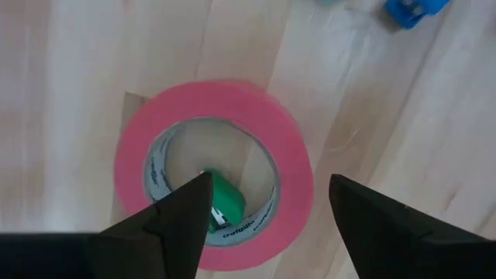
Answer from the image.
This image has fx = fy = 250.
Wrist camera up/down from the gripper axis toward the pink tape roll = up
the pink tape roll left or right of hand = left
